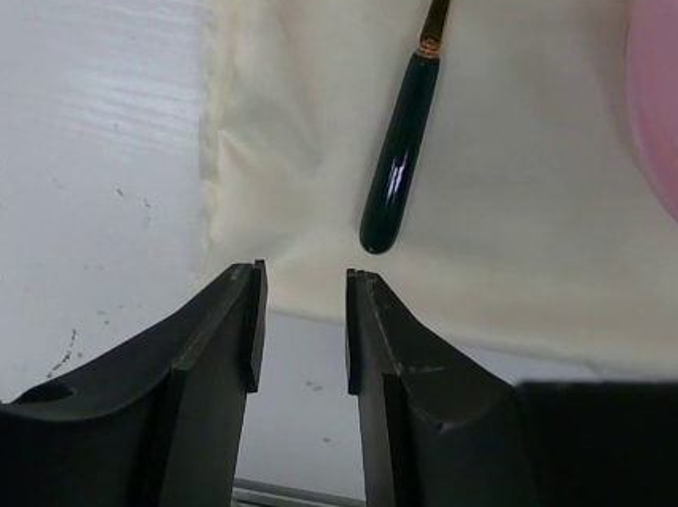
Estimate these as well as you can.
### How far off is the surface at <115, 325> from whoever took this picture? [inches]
11.6 inches from the camera.

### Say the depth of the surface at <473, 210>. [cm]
The depth is 24.7 centimetres.

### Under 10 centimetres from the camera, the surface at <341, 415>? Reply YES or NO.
NO

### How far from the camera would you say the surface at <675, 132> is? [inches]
8.6 inches.

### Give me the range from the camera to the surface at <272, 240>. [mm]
257 millimetres.

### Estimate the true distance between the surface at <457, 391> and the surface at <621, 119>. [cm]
Around 18.2 centimetres.

